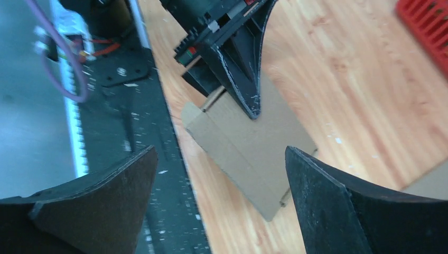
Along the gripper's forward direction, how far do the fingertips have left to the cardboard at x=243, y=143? Something like 0.047 m.
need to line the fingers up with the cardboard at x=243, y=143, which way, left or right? Right for the cardboard at x=243, y=143.
